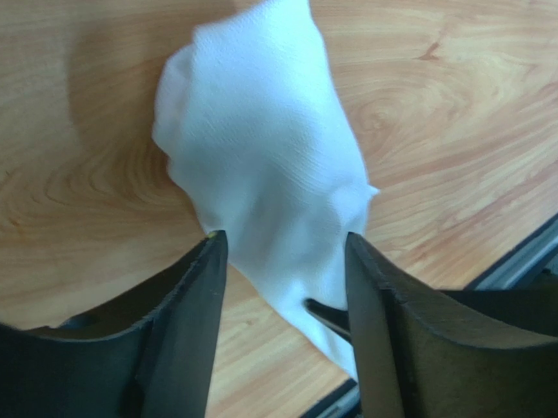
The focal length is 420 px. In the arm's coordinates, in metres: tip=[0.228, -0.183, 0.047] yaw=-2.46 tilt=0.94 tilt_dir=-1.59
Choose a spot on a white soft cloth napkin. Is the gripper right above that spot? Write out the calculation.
White soft cloth napkin: at (254, 136)
Going straight down, the gripper lands at: (248, 228)
Offset right in the image ~ 0.000 m
Offset up in the image ~ 0.036 m
Image right, in the arm's axes = (cos(yaw), sin(yaw)) = (cos(-2.46), sin(-2.46)) = (-0.777, -0.630)
Image up, in the arm's axes = (-sin(yaw), cos(yaw)) = (0.630, -0.777)
Move = offset right * image right + offset up * image up = 0.000 * (-0.777, -0.630) + 0.036 * (0.630, -0.777) = (0.023, -0.028) m
New position = tip + move = (0.228, -0.183) + (0.023, -0.028) = (0.251, -0.211) m
Distance to move = sqrt(0.023**2 + (-0.028)**2) = 0.036 m
Lined up (within 0.02 m)? 0.036 >= 0.02, so no
